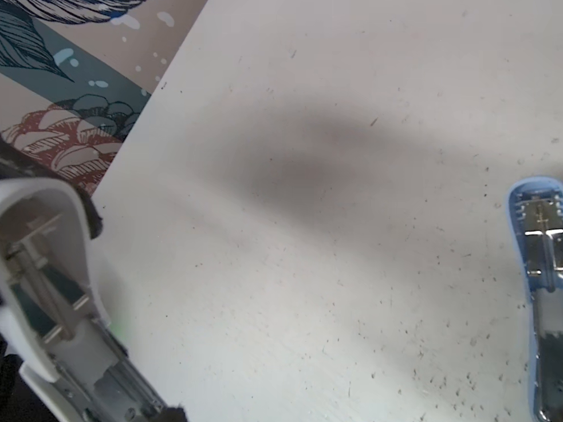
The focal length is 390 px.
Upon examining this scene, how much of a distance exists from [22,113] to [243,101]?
0.354 metres

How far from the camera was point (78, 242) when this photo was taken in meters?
0.126

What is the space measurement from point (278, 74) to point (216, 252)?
0.187 meters

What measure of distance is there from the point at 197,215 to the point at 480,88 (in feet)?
0.964

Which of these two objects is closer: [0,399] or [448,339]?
[448,339]

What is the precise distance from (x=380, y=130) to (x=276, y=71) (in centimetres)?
17.8

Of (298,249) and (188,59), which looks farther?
(188,59)

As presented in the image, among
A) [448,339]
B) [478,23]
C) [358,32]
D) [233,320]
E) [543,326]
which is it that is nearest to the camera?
[543,326]

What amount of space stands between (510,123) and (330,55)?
20.3cm

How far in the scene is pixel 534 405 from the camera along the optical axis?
16.0 cm

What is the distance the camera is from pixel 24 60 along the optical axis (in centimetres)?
61.0

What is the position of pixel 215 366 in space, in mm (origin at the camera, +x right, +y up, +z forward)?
(-48, -113, 323)

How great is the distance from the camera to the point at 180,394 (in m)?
0.338

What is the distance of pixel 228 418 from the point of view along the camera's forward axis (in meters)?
0.293

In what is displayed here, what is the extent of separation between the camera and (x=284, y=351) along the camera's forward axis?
280 millimetres

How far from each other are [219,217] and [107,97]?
0.388m

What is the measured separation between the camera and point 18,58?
60.6 centimetres

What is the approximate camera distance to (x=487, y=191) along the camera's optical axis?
8.44 inches

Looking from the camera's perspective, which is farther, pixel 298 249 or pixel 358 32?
pixel 358 32

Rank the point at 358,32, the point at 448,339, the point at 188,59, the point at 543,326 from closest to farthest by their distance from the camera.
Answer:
1. the point at 543,326
2. the point at 448,339
3. the point at 358,32
4. the point at 188,59

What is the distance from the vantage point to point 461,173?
0.231 m

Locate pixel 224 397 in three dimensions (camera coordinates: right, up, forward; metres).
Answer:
(-0.038, -0.128, 0.303)

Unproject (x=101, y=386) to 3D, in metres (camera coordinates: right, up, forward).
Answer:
(-0.057, -0.055, 0.146)
